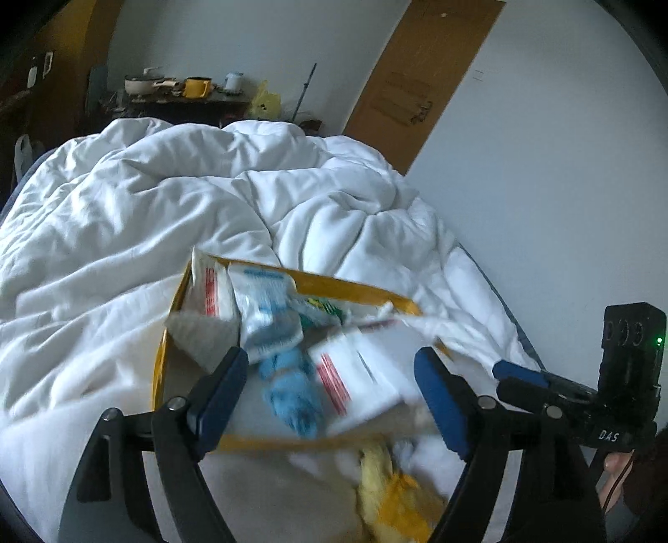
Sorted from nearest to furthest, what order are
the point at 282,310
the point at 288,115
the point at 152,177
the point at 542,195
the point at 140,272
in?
the point at 282,310
the point at 140,272
the point at 152,177
the point at 542,195
the point at 288,115

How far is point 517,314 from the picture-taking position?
1063mm

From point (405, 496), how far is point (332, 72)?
2601 mm

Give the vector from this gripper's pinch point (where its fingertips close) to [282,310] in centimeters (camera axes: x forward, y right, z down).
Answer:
(6.3, -3.8, -1.2)

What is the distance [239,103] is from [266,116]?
0.22 metres

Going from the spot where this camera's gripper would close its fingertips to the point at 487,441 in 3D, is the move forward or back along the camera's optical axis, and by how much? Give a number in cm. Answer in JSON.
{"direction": "back", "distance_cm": 7.7}

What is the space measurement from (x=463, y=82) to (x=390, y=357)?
1838mm

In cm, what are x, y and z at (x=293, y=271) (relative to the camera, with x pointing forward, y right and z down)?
(28.8, -4.4, -1.1)

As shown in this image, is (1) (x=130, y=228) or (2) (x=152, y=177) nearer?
(1) (x=130, y=228)

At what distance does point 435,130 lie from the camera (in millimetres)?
1425

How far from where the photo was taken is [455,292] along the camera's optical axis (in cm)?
57.4

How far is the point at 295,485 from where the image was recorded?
0.478 ft

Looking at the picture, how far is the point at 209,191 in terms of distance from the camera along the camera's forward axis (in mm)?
359

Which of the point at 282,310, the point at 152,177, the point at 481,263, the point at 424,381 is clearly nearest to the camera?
the point at 424,381

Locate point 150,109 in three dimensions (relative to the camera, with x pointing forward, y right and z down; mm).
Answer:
(1052, -1155, -1090)

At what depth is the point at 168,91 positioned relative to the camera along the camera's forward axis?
3.439ft

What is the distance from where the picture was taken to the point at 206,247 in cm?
31.9

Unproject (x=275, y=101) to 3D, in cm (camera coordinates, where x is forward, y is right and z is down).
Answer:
(139.1, -37.9, -119.6)

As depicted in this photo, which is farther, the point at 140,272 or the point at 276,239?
the point at 276,239

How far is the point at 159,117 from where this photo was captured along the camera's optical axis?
1132mm

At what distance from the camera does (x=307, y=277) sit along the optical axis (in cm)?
29.6

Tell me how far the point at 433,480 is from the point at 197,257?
1.081ft

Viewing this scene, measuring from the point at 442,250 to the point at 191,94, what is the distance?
1.66m

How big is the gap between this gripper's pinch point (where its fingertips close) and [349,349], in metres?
0.09

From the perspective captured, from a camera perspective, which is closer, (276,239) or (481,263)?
(276,239)

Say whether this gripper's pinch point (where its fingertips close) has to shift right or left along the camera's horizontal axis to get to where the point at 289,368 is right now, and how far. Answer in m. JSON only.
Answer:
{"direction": "left", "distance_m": 0.033}

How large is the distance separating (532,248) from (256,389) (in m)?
1.34
